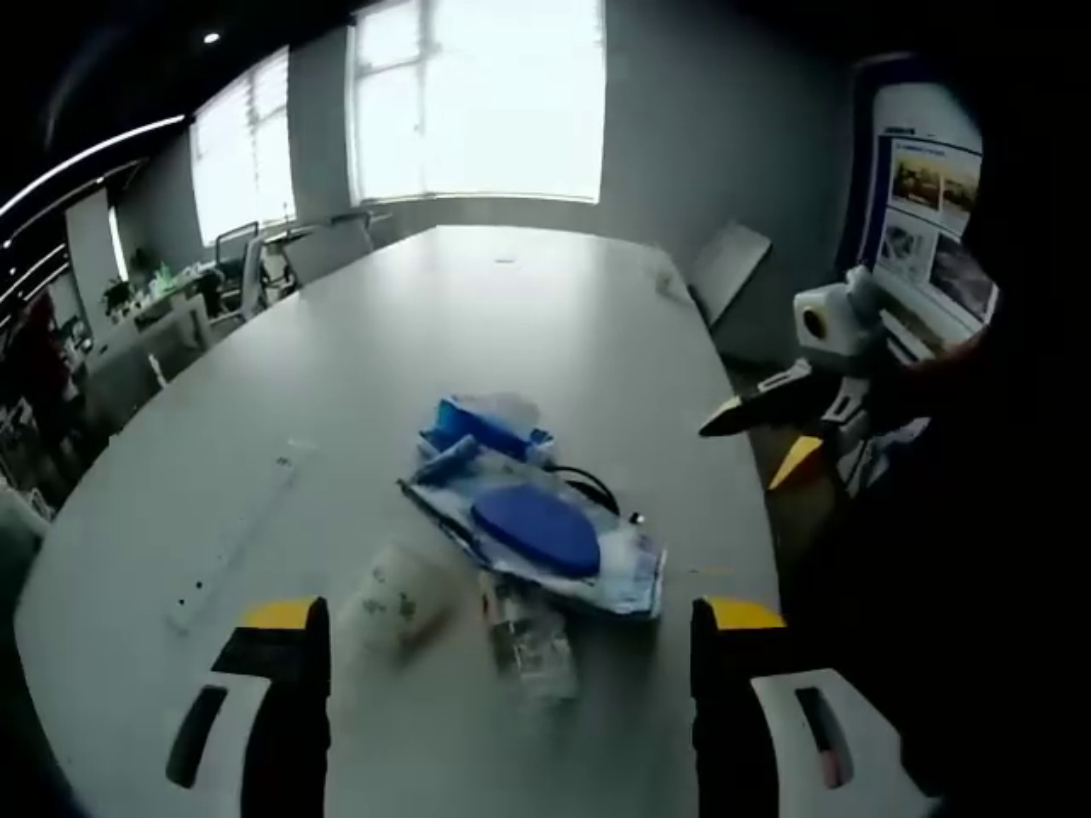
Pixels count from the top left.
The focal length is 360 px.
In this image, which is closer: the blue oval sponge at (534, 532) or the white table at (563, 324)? Closer: the blue oval sponge
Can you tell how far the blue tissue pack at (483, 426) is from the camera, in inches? It's about 16 inches away.
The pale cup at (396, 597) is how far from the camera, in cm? About 24 centimetres from the camera.
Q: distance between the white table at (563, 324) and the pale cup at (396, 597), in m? 0.57 metres
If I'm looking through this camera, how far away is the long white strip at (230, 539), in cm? Approximately 32 centimetres.
